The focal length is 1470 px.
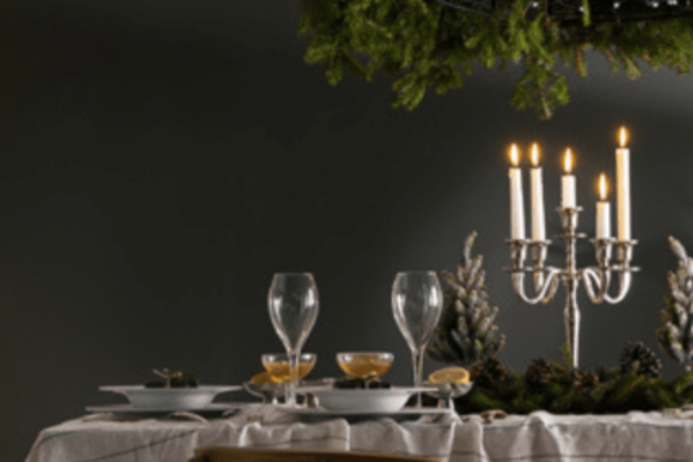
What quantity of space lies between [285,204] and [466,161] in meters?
0.53

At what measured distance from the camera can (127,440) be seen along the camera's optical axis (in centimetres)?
225

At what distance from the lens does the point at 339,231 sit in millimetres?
4227

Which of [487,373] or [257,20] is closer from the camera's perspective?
[487,373]

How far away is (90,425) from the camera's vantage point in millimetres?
2330

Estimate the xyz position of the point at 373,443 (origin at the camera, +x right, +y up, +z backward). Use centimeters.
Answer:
(4, -32, -222)

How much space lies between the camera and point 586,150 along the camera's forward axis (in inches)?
165

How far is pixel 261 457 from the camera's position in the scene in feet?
5.67

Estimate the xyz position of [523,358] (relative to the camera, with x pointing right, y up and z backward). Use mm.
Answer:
(504, -365, -4168)

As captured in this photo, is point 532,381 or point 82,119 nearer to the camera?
point 532,381

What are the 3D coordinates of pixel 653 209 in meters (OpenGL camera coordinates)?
(0.87, 0.06, -4.14)

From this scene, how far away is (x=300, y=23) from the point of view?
256cm

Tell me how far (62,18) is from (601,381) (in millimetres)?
2410

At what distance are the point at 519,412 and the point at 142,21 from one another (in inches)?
89.6

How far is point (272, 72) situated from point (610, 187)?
3.35ft

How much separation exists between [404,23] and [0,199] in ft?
6.97

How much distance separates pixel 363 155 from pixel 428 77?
1.54 m

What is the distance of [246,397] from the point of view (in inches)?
172

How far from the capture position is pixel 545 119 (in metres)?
4.18

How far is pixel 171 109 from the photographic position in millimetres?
4292
